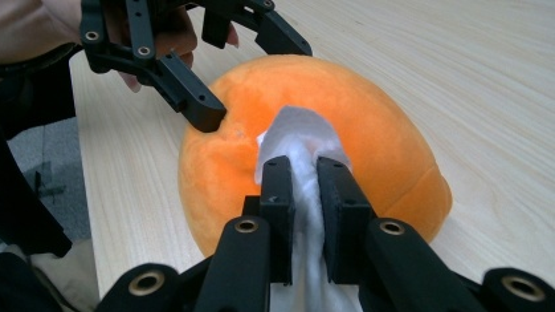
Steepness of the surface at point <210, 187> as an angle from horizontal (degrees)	36 deg
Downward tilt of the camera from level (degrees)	49 deg
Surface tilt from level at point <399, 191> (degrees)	51 deg
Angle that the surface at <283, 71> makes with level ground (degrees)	7 deg
